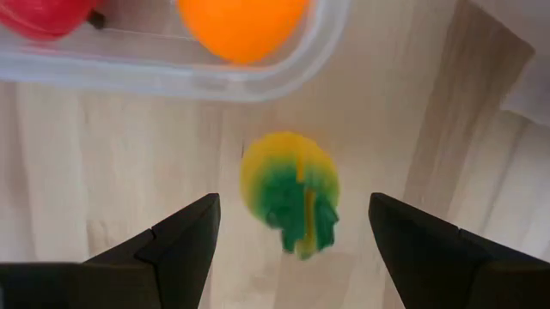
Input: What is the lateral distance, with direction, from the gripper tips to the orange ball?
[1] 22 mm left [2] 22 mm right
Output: [1]
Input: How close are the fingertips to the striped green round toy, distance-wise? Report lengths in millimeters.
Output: 7 mm
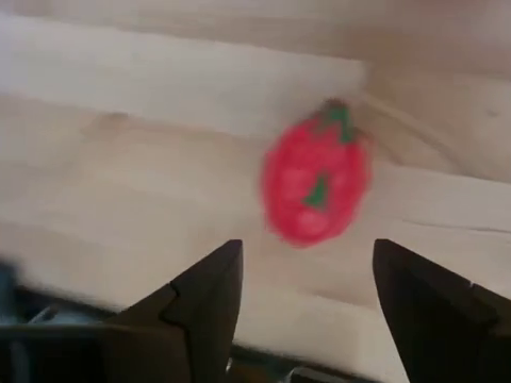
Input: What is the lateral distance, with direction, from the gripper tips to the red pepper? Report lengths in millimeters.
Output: 4 mm right
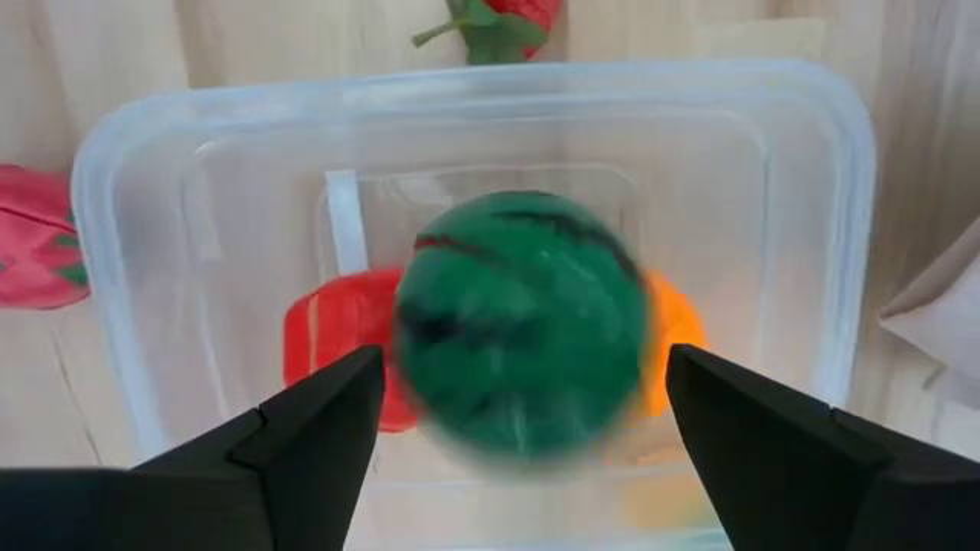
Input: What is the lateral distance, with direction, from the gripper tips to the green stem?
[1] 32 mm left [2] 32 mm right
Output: [1]
